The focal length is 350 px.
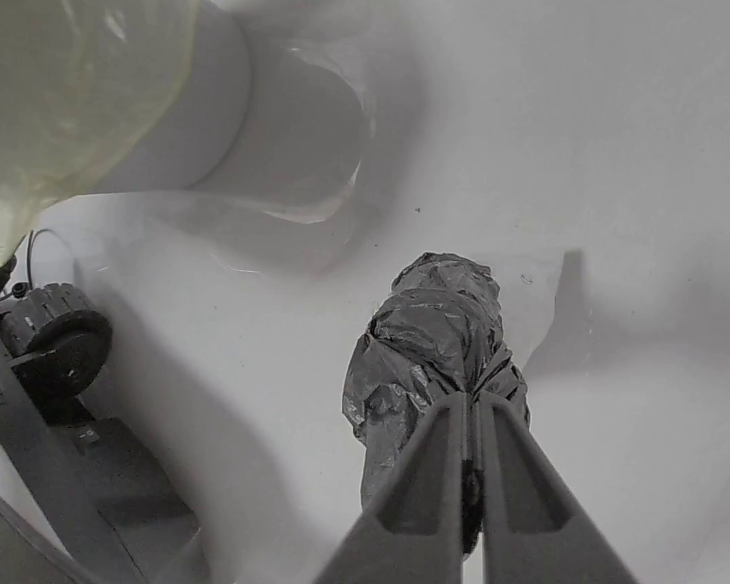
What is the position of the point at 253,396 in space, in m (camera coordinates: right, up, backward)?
(-0.114, -0.107, -0.369)

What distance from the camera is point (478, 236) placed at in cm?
25.9

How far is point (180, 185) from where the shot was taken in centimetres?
30.5

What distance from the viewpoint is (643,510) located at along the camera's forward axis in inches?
10.95

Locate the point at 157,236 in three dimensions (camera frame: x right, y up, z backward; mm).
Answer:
(-220, 49, -361)

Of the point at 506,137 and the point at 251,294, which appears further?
the point at 251,294

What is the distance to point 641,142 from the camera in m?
0.197

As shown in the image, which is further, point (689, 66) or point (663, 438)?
point (663, 438)

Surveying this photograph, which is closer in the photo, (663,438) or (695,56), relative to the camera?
(695,56)

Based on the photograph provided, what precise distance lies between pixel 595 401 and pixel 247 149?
0.379m

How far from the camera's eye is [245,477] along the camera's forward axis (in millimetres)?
411

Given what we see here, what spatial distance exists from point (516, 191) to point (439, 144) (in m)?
0.070

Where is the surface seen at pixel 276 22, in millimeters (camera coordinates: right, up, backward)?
(-95, 232, -267)

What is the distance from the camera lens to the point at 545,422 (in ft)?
0.924

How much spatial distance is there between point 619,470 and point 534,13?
1.391 feet

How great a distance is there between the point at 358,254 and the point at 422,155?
9.5 centimetres

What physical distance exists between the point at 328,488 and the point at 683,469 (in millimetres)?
368

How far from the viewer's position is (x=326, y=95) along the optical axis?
269 mm

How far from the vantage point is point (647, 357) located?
239 millimetres

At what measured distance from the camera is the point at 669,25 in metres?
0.158

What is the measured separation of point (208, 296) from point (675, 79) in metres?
0.466
